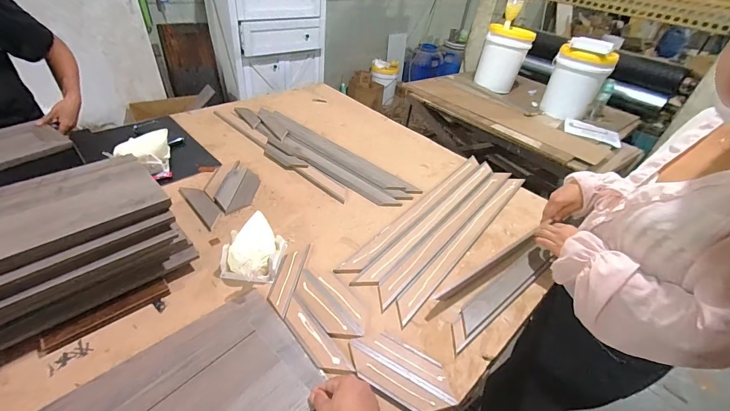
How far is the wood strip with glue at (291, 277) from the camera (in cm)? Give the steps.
Opposite edges: (309, 244), (280, 318)
Physical size ~ 16.2 cm
Apparent size = sqrt((309 - 280)**2 + (318 - 244)**2) = 79 px
Focal length ~ 330 px
Distance from the camera = focal length * physical size / apparent size = 330 * 16.2 / 79 = 67.7 cm
